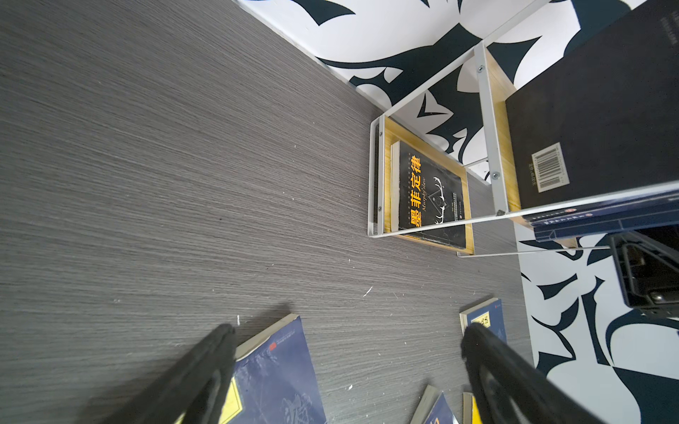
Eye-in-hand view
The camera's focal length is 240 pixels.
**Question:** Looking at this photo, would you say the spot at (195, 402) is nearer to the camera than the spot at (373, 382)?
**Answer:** Yes.

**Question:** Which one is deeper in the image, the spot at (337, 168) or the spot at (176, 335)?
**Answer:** The spot at (337, 168).

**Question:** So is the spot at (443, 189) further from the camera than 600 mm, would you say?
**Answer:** No.

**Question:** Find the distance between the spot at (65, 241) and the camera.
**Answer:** 189 mm.

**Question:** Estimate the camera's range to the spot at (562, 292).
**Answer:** 738 mm.

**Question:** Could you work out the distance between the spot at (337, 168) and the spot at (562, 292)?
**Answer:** 835 mm.

